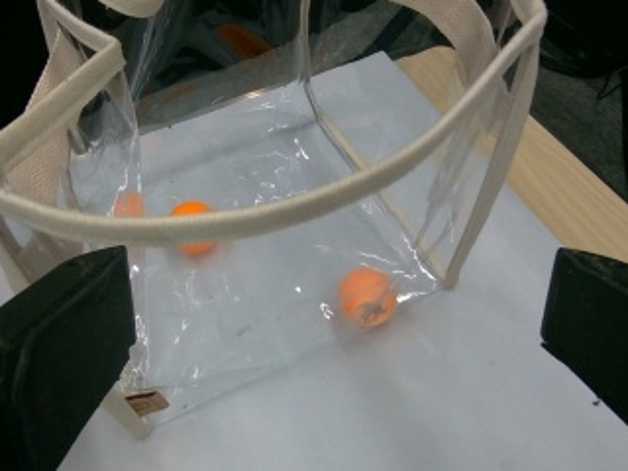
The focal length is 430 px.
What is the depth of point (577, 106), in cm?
129.3
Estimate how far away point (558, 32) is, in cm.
135.6
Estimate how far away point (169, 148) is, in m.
0.402
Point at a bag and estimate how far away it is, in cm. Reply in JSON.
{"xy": [265, 140], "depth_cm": 40.6}
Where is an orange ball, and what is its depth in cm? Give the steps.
Pixel: (367, 289)
Edge pixels: (368, 269), (368, 326)
Size in pixels = 326 - 269 = 57 px
Real size: about 4.5 cm
Depth = focal length * real size / size in pixels = 430 * 4.5 / 57 = 33.9 cm
